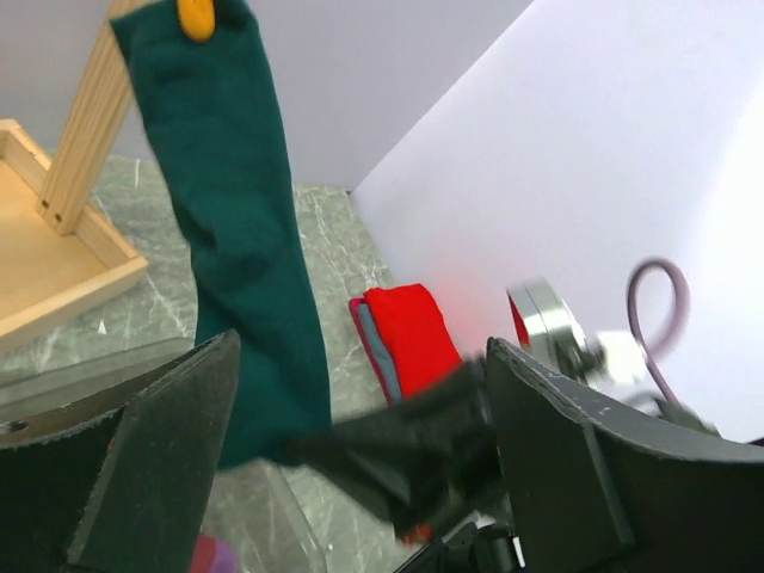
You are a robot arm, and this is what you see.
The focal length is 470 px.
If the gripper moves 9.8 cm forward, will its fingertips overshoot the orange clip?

no

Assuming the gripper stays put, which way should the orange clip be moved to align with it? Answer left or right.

right

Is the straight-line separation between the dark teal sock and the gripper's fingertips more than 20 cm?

no

